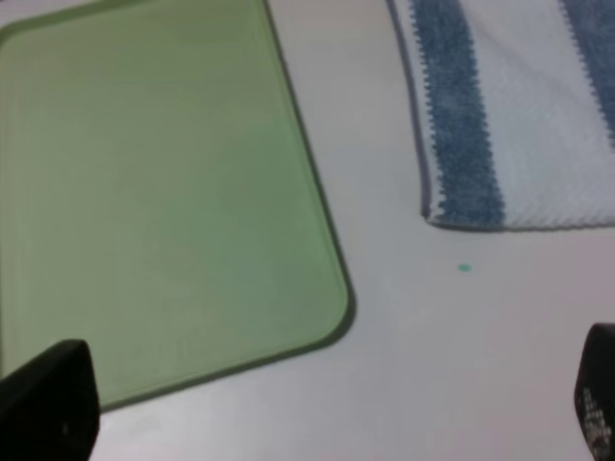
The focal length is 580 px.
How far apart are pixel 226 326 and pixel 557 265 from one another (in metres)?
0.245

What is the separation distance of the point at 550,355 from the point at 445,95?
40.3 cm

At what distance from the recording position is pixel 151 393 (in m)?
0.117

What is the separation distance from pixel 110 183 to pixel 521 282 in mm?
331

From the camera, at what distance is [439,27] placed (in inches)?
19.50

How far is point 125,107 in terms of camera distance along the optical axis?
510 mm

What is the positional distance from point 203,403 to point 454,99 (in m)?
0.307

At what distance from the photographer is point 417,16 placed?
50.3cm

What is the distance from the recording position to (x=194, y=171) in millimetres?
479

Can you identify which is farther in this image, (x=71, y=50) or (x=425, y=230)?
(x=71, y=50)

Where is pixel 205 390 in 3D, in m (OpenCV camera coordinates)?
(-0.075, 0.110, 0.412)

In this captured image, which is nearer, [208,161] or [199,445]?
[199,445]

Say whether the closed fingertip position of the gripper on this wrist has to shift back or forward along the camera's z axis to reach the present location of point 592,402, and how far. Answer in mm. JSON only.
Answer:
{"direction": "back", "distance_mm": 30}

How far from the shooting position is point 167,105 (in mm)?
508

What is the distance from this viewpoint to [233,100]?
504 millimetres

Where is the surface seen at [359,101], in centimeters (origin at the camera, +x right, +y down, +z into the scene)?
(4.1, -11.3, 49.6)

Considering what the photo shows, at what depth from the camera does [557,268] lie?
42.5 cm

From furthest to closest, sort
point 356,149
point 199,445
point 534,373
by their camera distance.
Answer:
1. point 356,149
2. point 199,445
3. point 534,373

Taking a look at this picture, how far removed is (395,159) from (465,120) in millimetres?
64

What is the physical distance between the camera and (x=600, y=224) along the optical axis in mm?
434

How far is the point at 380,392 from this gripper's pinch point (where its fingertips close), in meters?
0.292

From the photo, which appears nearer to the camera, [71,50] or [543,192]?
[543,192]

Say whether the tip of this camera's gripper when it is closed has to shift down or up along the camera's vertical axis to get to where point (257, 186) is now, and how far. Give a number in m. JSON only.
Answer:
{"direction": "up", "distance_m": 0.069}

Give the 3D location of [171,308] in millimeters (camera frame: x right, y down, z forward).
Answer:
(-104, 55, 434)

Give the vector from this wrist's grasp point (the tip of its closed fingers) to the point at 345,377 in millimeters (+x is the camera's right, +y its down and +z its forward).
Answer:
(20, 70, 283)

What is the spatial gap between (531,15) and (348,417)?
0.372 m

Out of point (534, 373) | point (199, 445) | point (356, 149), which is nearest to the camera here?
point (534, 373)
